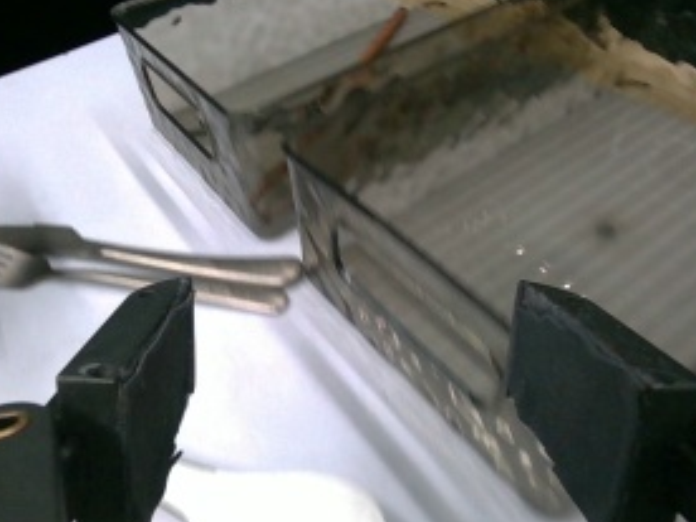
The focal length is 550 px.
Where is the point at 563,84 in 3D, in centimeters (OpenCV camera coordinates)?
(12.2, -10.1, 32.8)

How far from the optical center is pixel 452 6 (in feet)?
1.467

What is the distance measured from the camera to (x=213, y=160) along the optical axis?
28.3cm

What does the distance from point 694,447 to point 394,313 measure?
137mm

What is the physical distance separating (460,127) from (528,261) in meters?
0.081

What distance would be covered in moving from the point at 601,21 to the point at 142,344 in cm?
32.7

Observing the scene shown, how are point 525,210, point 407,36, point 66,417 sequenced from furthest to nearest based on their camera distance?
1. point 407,36
2. point 525,210
3. point 66,417

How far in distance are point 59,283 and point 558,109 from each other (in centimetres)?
29.9

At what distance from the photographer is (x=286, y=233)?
0.942ft

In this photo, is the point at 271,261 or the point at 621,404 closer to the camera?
the point at 621,404

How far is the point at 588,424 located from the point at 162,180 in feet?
0.966

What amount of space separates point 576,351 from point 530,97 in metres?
0.265

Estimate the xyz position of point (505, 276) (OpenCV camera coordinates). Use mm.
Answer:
(72, 7, 261)

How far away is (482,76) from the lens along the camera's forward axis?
0.950ft

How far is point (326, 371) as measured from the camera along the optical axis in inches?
9.05

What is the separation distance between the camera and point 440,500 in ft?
0.634

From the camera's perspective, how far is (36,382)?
0.765 ft

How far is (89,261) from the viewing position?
28.0 cm

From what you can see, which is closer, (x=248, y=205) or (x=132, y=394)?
(x=132, y=394)

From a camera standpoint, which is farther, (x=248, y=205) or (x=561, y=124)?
(x=561, y=124)

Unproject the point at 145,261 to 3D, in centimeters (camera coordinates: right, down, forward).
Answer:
(-10.4, 0.0, 27.4)

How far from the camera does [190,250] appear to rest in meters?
0.283

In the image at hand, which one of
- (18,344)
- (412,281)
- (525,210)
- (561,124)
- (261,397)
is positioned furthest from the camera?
(561,124)
